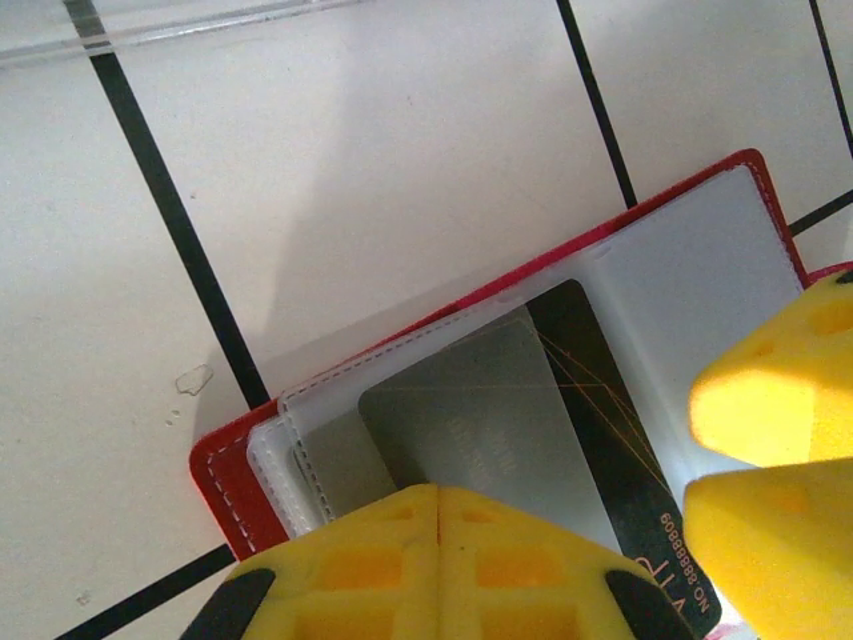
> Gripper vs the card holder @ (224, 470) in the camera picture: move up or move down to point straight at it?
up
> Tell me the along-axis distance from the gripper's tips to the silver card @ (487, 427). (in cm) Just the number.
1.2
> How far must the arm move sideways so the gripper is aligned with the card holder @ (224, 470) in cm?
3.5 to the left
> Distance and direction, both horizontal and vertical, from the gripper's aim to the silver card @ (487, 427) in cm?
1.0 to the right, 1.0 up
